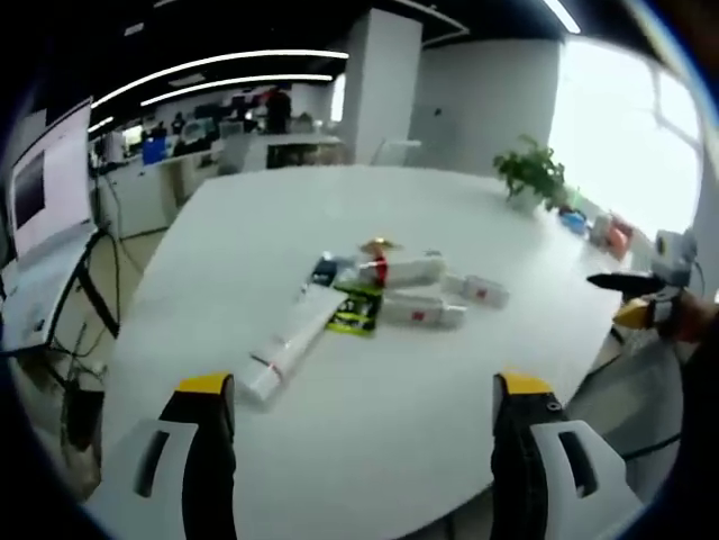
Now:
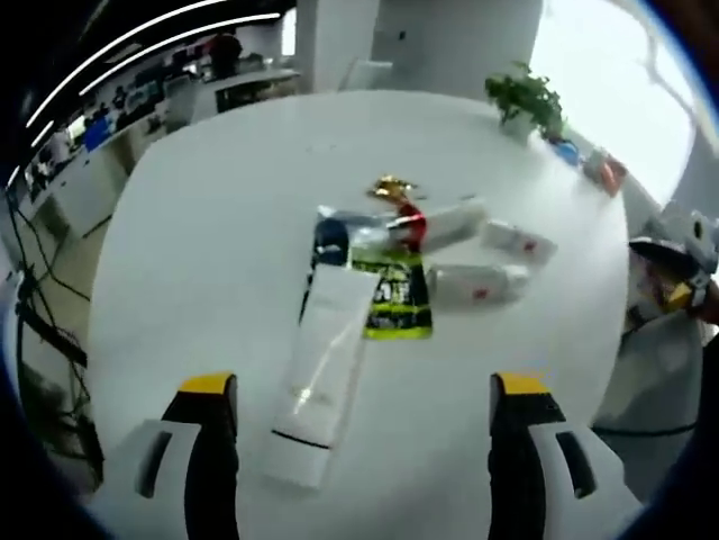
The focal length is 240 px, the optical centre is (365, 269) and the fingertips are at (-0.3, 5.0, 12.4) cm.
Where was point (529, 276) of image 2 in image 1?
[466, 310]
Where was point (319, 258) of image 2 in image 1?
[313, 280]
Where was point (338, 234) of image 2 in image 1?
[330, 269]
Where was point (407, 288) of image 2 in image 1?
[365, 306]
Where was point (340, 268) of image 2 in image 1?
[324, 287]
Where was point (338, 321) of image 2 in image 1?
[309, 314]
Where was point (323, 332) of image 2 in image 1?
[298, 319]
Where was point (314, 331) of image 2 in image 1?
[292, 317]
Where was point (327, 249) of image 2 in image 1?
[320, 276]
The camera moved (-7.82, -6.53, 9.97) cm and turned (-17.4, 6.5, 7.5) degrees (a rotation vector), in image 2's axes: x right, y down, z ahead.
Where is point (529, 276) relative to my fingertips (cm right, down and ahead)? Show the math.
Same point in image 1: (466, 310)
Lens distortion: too large to triangulate
Estimated depth ≈ 26.0 cm
Right of the camera ≈ 21.5 cm
Down from the camera ≈ 0.9 cm
From the fingertips = (right, down, depth) − fingertips = (21.5, 0.9, 26.0) − (-0.3, 5.0, 12.4) = (21.8, -4.1, 13.6) cm
If I closed now, would that point be between the fingertips? no
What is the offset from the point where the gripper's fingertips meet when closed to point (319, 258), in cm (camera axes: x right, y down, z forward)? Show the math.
Same point in image 1: (313, 280)
Lens distortion: small
Corrected for the turn = (313, 280) rotated by (17.4, -6.5, -7.5) degrees = (279, 214)
Shift in y = 214 − 258 = -44 px
Pixels from centre = 214 − 269 = -55 px
Depth = (focal length × move down − pixels from centre × move ahead) ÷ shift = (240 × (-6.53) − (-55) × 9.97) ÷ (-44) = (-1567.2 − (-548.35)) ÷ (-44) = -1018.85 ÷ (-44) = 23.2 cm
Right of the camera = (x − centre x) × depth ÷ focal length = (319 − 365) × 23.2 ÷ 240 = -4.4 cm
Down from the camera = (y − centre y) × depth ÷ focal length = (258 − 269) × 23.2 ÷ 240 = -1.1 cm
From the fingertips = (right, down, depth) − fingertips = (-4.4, -1.1, 23.2) − (-0.3, 5.0, 12.4) = (-4.1, -6.1, 10.8) cm
If I closed now, would that point be between the fingertips? no
